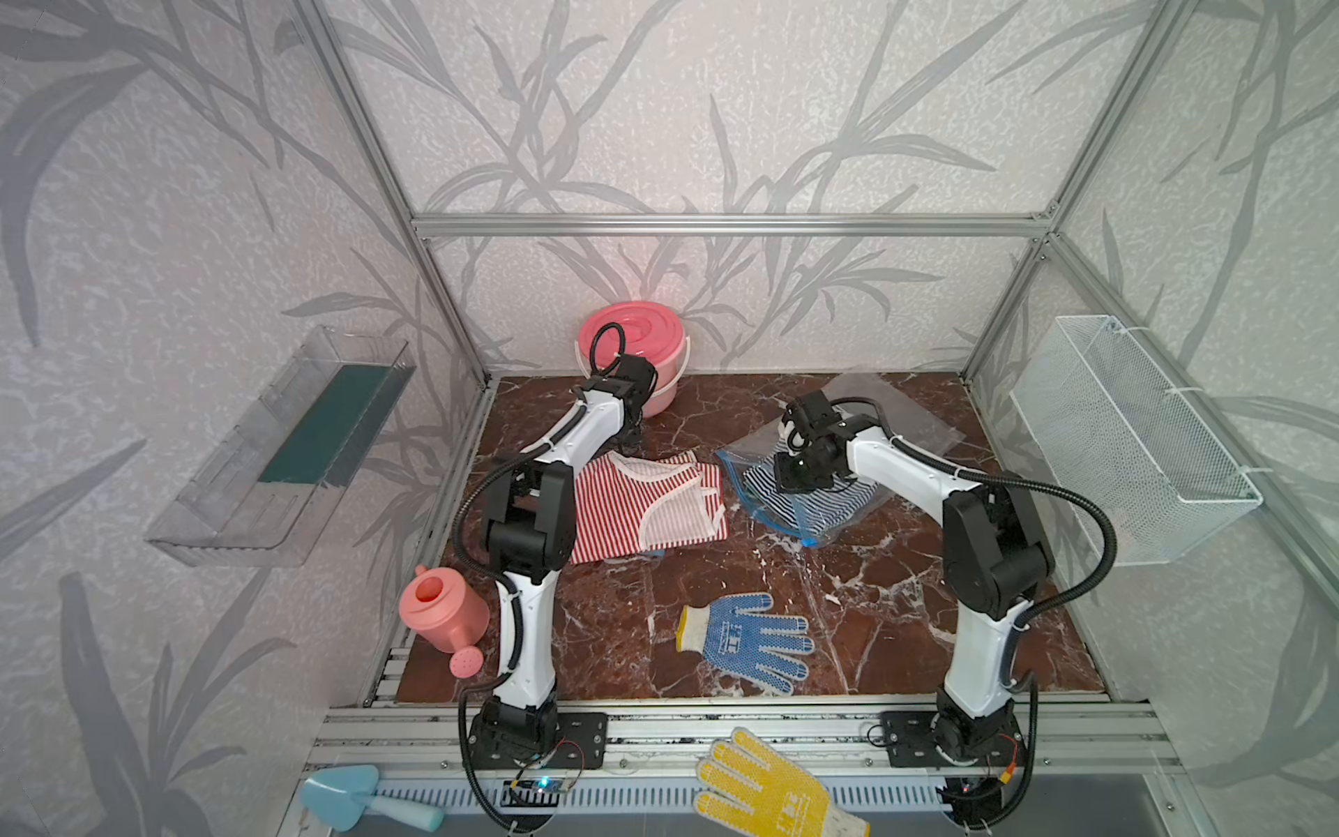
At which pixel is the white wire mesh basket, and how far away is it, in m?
(1166, 484), 0.615 m
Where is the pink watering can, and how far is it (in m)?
(439, 605), 0.765 m
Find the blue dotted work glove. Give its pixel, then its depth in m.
(734, 634), 0.846 m
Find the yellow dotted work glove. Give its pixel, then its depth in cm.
(784, 794), 70.6 cm
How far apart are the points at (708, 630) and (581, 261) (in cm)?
74.4
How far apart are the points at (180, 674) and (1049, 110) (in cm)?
140.5
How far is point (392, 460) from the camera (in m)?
0.942
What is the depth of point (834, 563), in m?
0.932
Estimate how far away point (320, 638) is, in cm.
76.6
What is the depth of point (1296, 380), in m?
0.591
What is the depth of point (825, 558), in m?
0.935
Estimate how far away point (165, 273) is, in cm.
54.4
